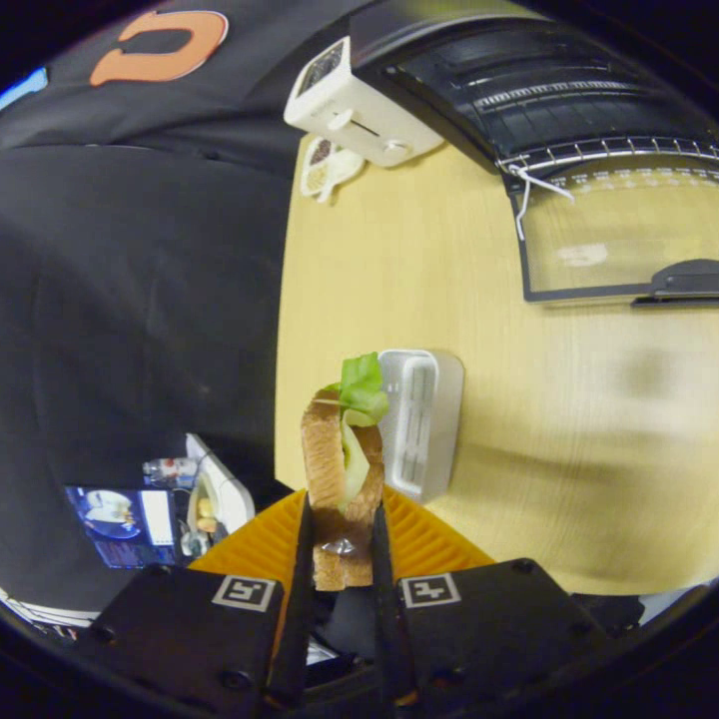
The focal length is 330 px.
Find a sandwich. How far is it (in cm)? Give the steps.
Pixel: (346, 487)
Endpoints: (305, 469), (383, 473)
Size in the image = sqrt((383 - 305)^2 + (473 - 469)^2) = 78 px
True size ≈ 3.2 cm
Distance = focal length * true size / size in the image = 330 * 3.2 / 78 = 13.5 cm
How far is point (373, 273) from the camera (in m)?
0.380
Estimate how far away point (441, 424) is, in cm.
27.2
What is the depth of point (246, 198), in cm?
72.2
